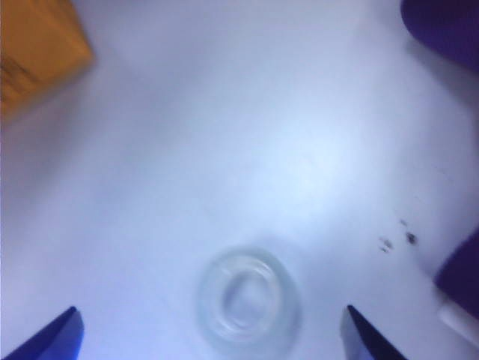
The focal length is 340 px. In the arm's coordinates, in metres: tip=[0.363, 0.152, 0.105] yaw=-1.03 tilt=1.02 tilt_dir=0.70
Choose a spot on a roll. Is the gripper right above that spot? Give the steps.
Roll: at (245, 301)
Spot straight below the gripper: (267, 326)
Offset right in the image: about -0.011 m
Offset up in the image: about 0.011 m
Image right, in the arm's axes = (cos(yaw), sin(yaw)) = (cos(-1.03), sin(-1.03)) = (0.515, -0.857)
Image up, in the arm's axes = (-sin(yaw), cos(yaw)) = (0.857, 0.515)
Move = offset right * image right + offset up * image up = -0.011 * (0.515, -0.857) + 0.011 * (0.857, 0.515) = (0.004, 0.015) m
Target = tip + move = (0.363, 0.152) + (0.004, 0.015) = (0.367, 0.167) m
Length of the move = sqrt(0.004^2 + 0.015^2) = 0.016 m
Lined up (within 0.02 m)? 0.016 < 0.02, so yes
